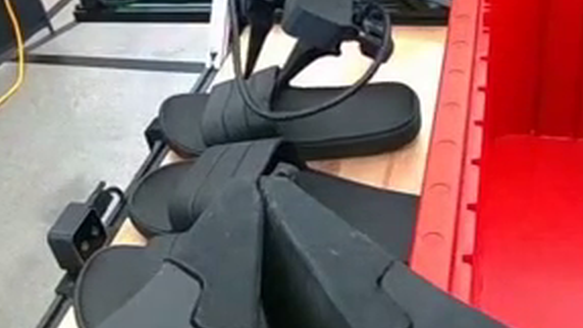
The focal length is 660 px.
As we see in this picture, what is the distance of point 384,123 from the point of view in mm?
651

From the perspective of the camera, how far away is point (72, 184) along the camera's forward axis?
6.132 ft

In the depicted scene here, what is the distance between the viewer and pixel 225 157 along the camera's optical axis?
0.589 m

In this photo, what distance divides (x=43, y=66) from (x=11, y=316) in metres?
1.198

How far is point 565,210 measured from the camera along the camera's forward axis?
56.2 cm

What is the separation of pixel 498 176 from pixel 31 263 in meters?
1.369

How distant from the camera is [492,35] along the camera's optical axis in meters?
0.551

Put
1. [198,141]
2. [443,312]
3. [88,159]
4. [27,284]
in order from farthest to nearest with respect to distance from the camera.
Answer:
[88,159], [27,284], [198,141], [443,312]

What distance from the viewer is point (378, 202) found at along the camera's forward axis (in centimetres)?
57.8

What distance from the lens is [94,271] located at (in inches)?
21.47

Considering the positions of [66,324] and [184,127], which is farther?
[184,127]

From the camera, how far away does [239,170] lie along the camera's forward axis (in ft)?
1.857

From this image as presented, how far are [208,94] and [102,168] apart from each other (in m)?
1.280

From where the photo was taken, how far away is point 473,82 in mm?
390

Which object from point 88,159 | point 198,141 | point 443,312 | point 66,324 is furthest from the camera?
point 88,159

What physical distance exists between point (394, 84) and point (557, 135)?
0.512ft

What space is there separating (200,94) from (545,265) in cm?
37.8

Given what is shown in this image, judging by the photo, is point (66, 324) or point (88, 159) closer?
point (66, 324)

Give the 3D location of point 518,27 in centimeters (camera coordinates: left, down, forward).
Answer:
(-18.2, -11.3, 56.0)

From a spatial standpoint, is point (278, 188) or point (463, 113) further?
point (463, 113)

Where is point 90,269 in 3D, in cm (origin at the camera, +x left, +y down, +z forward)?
(16.9, 8.9, 54.7)

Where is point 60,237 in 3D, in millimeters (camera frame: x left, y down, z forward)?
(199, 63, 552)

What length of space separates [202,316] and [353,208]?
518 mm
